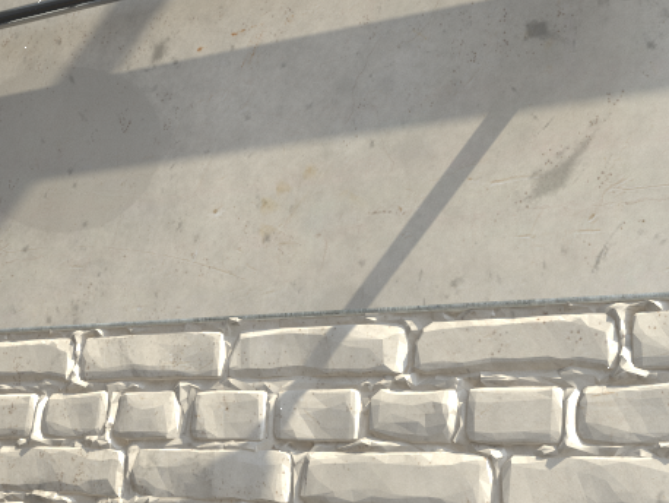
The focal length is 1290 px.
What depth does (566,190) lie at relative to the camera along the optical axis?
4.94 ft

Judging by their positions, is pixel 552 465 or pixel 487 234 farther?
pixel 487 234

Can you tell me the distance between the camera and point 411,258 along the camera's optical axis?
1.60m

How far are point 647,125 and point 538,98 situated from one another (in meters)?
0.14

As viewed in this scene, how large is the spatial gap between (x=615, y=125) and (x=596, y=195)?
0.28 ft

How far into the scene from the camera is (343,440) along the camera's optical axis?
1.61m

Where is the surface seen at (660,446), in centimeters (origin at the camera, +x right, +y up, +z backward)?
(34, -20, -139)

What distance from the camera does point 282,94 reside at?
1.77 metres

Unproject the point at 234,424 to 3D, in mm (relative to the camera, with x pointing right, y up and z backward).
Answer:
(-129, -219, -1700)

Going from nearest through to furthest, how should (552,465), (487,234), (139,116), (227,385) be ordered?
(552,465), (487,234), (227,385), (139,116)

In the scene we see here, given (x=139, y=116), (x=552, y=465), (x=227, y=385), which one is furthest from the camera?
(x=139, y=116)

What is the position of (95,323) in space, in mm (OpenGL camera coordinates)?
(-342, -102, -1873)

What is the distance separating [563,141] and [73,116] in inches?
32.7

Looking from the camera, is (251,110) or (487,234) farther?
(251,110)

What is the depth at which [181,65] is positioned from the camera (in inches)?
74.5

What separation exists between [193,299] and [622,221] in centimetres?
61

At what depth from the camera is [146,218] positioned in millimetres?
1863

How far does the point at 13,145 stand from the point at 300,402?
72cm

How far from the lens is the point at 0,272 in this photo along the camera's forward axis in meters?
2.01

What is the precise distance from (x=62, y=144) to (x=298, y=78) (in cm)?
45

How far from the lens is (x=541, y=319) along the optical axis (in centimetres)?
149

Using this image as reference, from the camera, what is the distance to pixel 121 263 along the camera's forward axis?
6.14ft

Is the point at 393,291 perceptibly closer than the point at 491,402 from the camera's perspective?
No
